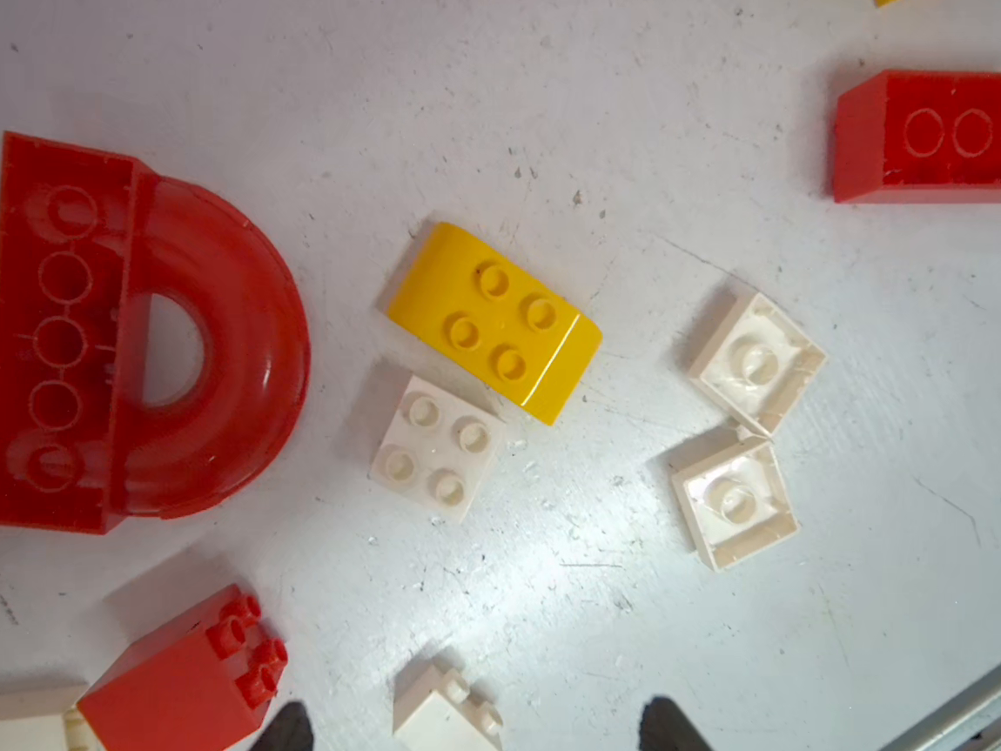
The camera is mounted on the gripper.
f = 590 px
If you read the image row by row starting at the top edge, which of the yellow brick seen at (473, 304) or the white lego seen at (438, 452) comes up first?
The yellow brick.
Turn the image upside down: which of the white lego seen at (438, 452) or the yellow brick seen at (473, 304) would now appear lower?
The yellow brick.
